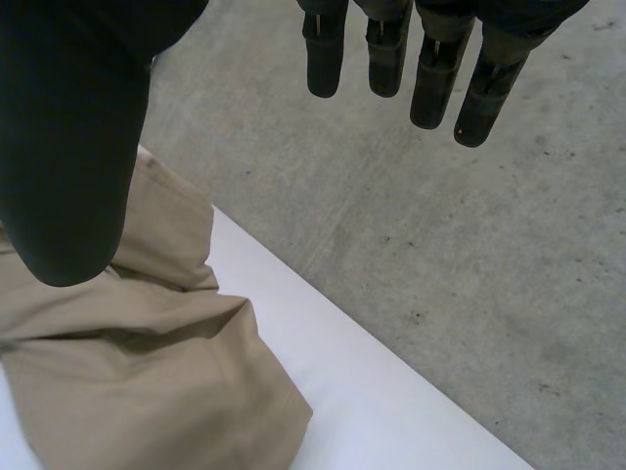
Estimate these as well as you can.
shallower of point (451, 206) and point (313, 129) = point (451, 206)
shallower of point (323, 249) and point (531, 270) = point (531, 270)
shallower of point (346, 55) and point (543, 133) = point (543, 133)
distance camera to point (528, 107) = 56.8cm
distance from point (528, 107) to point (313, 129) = 35.2cm
